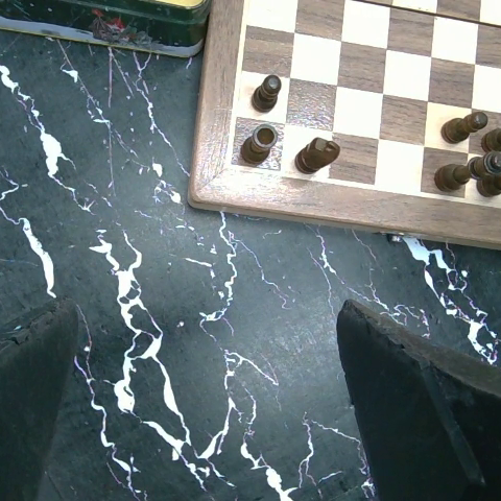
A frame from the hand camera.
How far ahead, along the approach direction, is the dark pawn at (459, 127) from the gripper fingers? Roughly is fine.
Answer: Around 16 centimeters forward.
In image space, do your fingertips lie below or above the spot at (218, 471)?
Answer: In the picture, the fingertips are above the spot at (218, 471).
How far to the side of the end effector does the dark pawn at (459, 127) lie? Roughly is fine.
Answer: Roughly 15 centimeters right for the dark pawn at (459, 127).
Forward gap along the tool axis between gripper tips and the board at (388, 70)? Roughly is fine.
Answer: Around 19 centimeters forward.
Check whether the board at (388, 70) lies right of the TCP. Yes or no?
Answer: Yes.
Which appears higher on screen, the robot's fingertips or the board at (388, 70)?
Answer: In the frame, the board at (388, 70) appears higher than the robot's fingertips.
